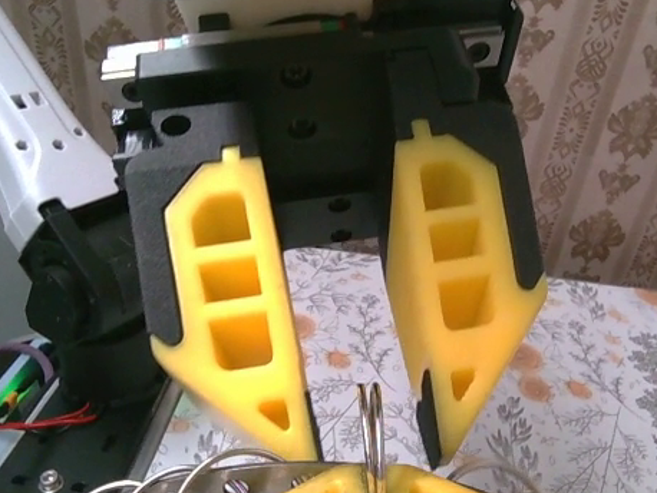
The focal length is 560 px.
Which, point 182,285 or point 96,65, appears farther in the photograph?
point 96,65

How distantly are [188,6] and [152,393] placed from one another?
0.328 metres

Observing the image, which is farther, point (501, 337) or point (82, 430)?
point (82, 430)

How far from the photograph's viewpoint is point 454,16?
13.5 cm

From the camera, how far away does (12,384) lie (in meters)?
0.414

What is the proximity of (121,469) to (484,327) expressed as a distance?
313mm

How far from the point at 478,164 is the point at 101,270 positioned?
0.844ft

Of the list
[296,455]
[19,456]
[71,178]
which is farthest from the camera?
[19,456]

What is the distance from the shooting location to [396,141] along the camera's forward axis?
0.376 feet

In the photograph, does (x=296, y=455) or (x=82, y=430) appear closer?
(x=296, y=455)

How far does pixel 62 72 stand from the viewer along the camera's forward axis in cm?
62.2

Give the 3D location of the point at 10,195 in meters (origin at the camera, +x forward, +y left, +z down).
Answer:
(0.323, 0.175, -0.028)

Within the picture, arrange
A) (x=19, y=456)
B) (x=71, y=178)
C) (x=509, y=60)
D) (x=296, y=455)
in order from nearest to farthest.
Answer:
(x=296, y=455), (x=509, y=60), (x=71, y=178), (x=19, y=456)

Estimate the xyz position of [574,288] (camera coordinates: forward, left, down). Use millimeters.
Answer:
(586, -266, 45)

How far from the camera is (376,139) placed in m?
0.143

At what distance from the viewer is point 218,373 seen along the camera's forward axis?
10.2 centimetres

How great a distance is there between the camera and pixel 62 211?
1.035ft

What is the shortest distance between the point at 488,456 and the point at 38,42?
0.591 metres

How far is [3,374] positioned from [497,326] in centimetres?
42.6

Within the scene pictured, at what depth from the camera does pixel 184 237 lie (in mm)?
108

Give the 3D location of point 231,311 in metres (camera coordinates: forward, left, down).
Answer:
(0.105, 0.018, 0.012)

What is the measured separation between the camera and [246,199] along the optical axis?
0.362ft
